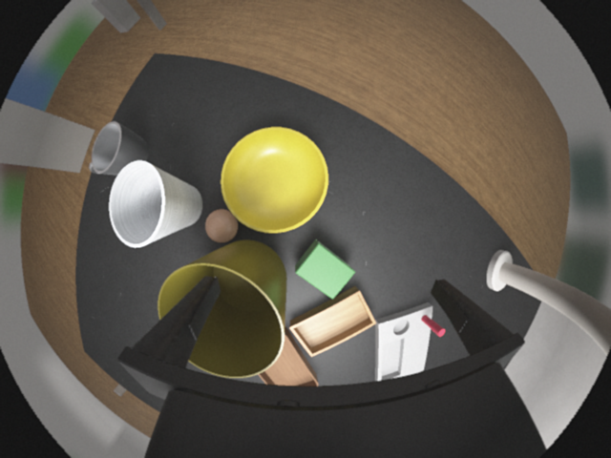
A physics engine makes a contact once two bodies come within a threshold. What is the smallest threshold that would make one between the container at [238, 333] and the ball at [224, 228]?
approximately 4 mm
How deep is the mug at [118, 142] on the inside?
approximately 71 mm
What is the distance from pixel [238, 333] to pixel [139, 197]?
approximately 212 mm
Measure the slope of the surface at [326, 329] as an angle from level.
approximately 0°
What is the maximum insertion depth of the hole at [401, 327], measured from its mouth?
approximately 11 mm
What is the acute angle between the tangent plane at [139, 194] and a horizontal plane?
approximately 83°
